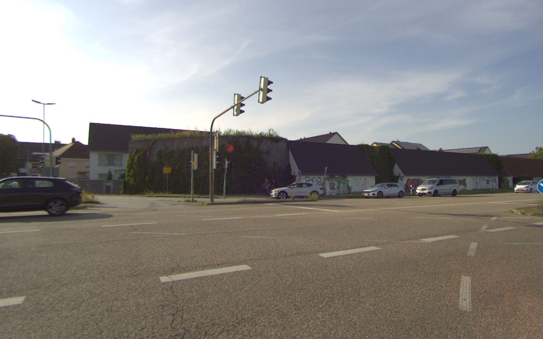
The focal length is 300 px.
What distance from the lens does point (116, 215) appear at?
37.5 ft

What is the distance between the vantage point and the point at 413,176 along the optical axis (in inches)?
1757

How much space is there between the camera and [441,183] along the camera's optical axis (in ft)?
101

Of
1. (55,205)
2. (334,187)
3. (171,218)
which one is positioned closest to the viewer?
(171,218)

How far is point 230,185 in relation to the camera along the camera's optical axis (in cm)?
3246

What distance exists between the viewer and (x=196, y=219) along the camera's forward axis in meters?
9.77

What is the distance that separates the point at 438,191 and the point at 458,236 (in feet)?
87.1

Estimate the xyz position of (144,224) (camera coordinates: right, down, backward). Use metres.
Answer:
(-3.62, 1.51, -8.65)

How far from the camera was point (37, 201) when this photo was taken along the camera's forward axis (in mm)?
11941

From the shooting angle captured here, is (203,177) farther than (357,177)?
No

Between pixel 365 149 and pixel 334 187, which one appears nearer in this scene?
pixel 334 187

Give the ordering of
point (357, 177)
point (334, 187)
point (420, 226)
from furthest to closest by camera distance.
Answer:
1. point (357, 177)
2. point (334, 187)
3. point (420, 226)

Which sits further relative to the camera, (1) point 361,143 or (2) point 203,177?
(1) point 361,143

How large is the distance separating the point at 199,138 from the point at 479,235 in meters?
29.9

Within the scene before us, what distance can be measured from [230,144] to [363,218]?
24.7m

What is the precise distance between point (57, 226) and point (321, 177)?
30012mm

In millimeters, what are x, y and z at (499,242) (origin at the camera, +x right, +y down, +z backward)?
(5147, 1583, -6700)

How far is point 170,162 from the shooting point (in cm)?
3458

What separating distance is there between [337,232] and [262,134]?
93.1 ft

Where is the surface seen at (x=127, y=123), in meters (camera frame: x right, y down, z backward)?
(-23.43, -7.16, -49.61)

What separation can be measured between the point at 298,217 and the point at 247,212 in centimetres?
270

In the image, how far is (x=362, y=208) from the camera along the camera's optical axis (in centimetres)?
1350

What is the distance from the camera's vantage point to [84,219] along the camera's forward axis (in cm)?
995
